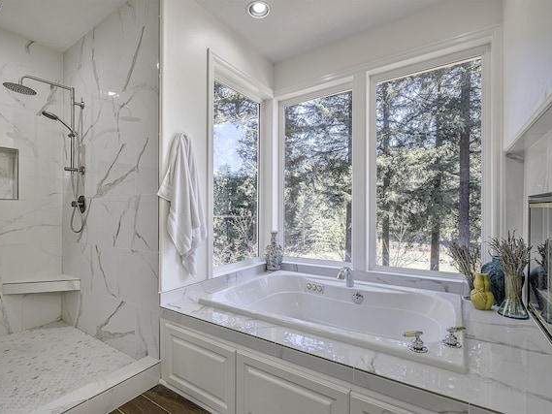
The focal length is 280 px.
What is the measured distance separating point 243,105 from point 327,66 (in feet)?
2.84

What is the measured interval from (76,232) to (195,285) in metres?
1.38

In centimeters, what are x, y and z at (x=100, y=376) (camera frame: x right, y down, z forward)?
(-115, 111, 180)

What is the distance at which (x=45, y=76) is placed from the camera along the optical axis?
102 inches

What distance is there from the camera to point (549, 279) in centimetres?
136

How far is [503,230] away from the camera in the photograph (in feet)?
6.37

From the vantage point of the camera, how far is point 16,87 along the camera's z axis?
202cm

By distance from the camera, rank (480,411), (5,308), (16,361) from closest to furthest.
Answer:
(480,411) < (16,361) < (5,308)

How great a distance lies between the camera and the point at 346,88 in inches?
105

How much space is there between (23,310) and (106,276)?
99cm

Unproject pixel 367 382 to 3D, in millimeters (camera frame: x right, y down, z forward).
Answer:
(358, 693, 1117)

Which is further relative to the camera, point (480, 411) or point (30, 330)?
point (30, 330)

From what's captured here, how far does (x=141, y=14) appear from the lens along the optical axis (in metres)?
1.97

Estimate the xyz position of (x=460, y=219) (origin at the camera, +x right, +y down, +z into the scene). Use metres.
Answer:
(1.40, 0.10, 2.18)

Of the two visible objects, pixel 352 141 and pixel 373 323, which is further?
pixel 352 141

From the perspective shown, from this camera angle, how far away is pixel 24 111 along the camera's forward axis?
246 centimetres

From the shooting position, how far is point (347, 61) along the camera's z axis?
2535mm

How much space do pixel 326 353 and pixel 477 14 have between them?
2459 mm

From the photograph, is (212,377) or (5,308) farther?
(5,308)

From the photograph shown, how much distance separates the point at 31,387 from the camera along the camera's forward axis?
1.66m

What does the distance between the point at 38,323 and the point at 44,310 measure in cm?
11

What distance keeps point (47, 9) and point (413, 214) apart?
3.33 metres

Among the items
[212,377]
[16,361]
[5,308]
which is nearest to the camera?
[212,377]
